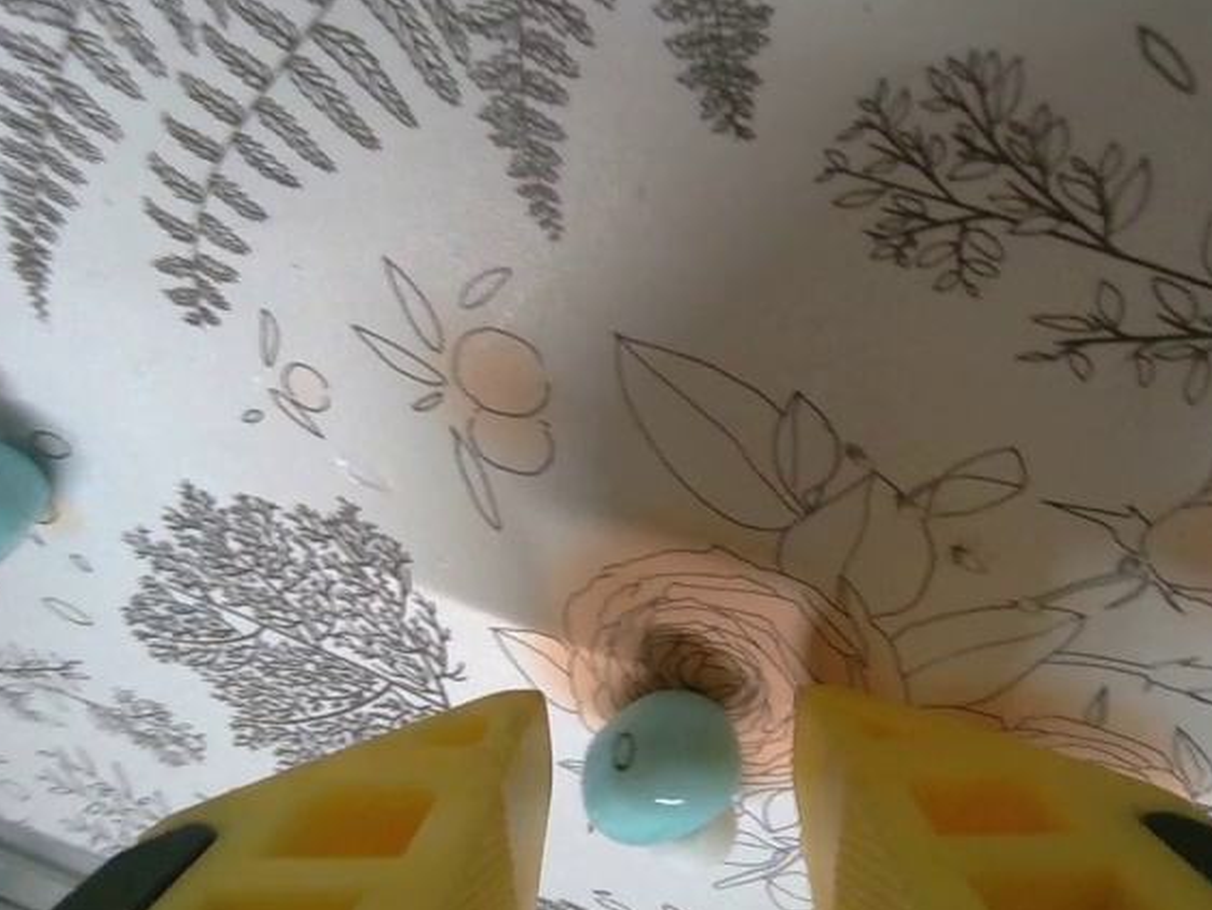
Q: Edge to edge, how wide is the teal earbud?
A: ~0.7 inches
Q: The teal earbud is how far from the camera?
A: ~3.6 inches
